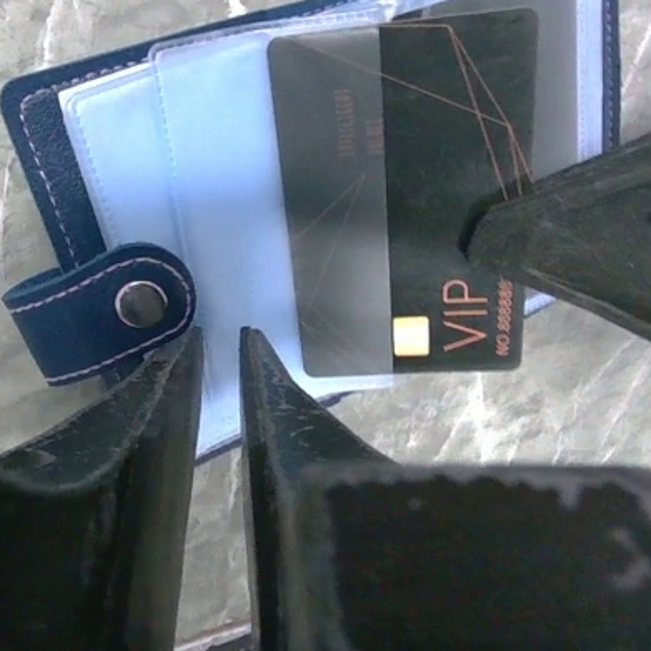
(1) In the frame, is the black credit card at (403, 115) right or left of the jaws?
Solution: right
(2) is the robot's hand on the left or right of the blue folding card holder at (144, 144) in this shot?
Solution: right
(3) Is 5cm of forward travel enough to carry the fingertips beyond the point where they line up with the black credit card? Return a boolean.
Solution: true
